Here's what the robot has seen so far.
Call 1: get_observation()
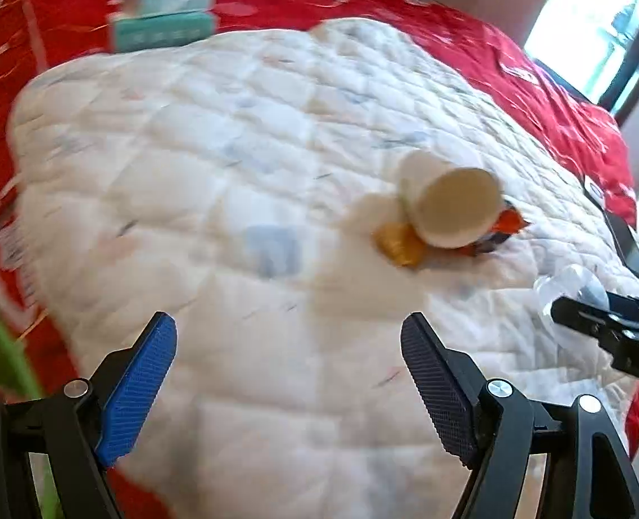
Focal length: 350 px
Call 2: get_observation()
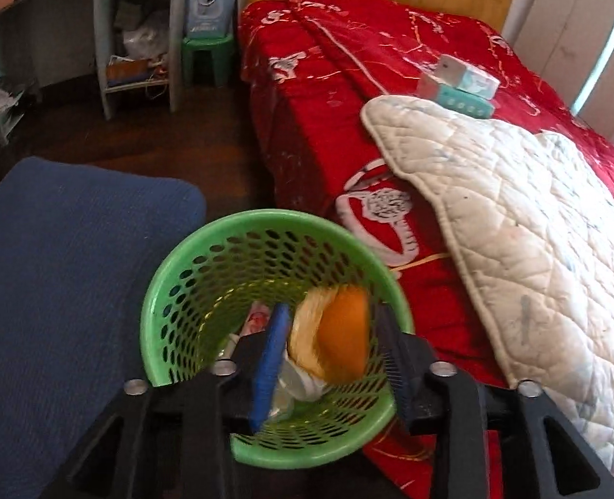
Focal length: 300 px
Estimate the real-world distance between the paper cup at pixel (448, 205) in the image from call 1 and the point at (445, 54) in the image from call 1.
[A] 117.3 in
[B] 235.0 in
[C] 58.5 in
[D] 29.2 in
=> D
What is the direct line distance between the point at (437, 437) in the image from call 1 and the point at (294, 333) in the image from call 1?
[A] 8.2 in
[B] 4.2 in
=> B
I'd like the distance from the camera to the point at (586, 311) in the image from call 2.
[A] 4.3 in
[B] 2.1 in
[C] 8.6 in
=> C
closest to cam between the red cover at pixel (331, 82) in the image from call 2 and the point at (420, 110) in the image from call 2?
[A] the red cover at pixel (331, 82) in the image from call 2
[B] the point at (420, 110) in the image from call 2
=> B
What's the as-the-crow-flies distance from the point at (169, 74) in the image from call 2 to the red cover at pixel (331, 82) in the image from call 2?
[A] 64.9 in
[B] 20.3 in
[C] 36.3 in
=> C
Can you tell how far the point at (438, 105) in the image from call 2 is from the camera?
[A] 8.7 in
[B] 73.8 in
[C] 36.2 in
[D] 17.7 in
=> D
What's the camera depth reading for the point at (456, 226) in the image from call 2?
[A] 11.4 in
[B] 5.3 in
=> A
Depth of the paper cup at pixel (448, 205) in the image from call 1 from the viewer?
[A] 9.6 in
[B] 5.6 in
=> A
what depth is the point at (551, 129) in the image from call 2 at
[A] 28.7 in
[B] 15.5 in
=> A
